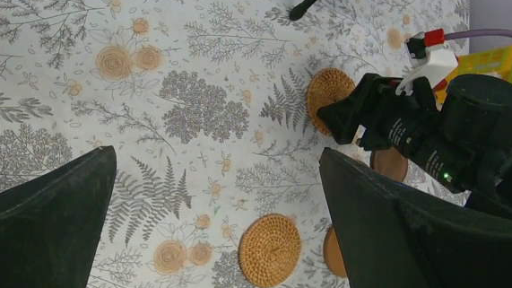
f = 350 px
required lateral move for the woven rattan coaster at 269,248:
right
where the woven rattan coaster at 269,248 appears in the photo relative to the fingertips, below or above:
below
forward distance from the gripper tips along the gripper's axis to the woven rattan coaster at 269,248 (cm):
8.3
